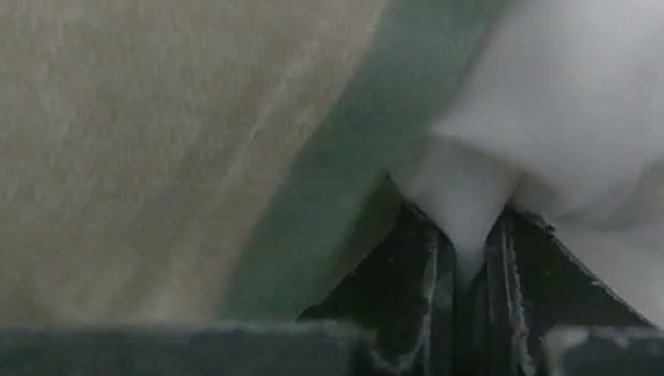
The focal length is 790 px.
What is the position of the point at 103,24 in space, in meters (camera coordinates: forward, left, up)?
(0.116, 0.031, 0.023)

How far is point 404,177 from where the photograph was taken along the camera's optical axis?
0.119 metres

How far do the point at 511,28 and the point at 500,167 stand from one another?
21 millimetres

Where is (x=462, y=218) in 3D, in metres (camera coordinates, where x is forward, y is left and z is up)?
(0.112, -0.019, -0.004)

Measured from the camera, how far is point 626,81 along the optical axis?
0.110m

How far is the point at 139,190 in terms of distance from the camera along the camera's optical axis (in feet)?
0.409

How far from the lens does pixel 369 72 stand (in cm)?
11.5

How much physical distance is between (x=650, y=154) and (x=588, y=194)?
0.011 m

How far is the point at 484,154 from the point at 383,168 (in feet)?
0.050

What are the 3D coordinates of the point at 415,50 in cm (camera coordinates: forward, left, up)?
(11.4, -1.2, 2.0)

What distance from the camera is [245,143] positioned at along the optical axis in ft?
0.398

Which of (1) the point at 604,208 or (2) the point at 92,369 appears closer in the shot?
(2) the point at 92,369

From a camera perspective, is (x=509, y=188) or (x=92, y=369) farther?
(x=509, y=188)

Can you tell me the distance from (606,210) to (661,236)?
0.63 inches

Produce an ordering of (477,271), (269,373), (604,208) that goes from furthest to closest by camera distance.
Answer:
1. (604,208)
2. (477,271)
3. (269,373)

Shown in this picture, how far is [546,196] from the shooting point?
4.59 inches

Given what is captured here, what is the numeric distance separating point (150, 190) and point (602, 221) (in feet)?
0.229

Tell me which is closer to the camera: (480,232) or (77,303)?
(480,232)

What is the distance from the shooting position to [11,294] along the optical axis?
0.133m

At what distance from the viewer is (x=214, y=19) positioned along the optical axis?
11.5cm

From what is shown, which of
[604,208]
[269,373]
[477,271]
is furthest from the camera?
[604,208]

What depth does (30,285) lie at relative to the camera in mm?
132

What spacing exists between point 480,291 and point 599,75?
42mm
